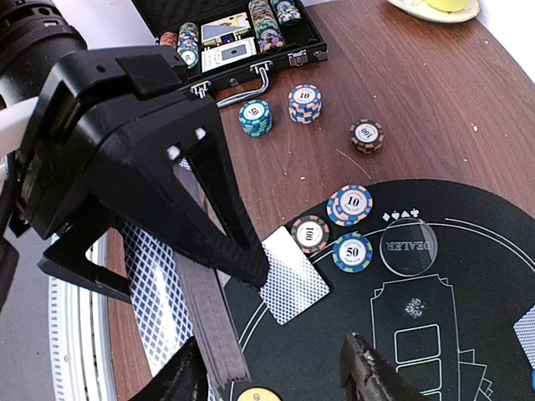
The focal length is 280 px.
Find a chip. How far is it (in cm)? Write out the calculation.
Pixel: (352, 248)
Endpoints: (352, 232), (352, 272)
Size in pixels = 272 - 232 = 40 px
Actual size ~ 4.0 cm
Depth = focal length * actual size / size in pixels = 280 * 4.0 / 40 = 28.0 cm
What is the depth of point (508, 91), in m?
0.298
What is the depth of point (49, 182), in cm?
7.2
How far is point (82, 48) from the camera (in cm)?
8.8
